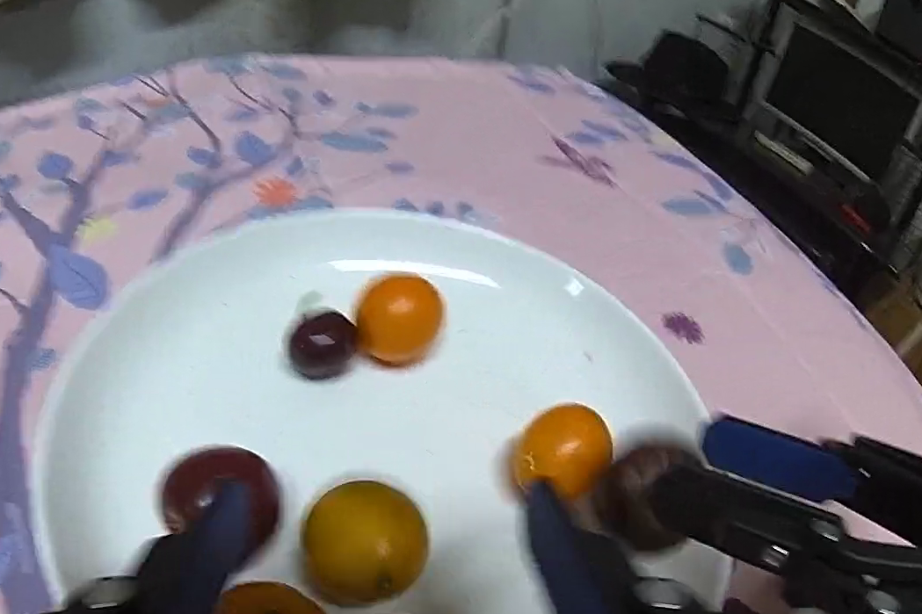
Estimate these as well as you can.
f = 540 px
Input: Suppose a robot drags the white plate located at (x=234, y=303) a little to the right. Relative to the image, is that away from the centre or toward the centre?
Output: Toward the centre
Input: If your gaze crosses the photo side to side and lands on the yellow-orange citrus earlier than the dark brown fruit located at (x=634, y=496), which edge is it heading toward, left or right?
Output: Right
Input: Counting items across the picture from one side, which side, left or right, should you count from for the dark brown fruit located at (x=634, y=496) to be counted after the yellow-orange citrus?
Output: Left
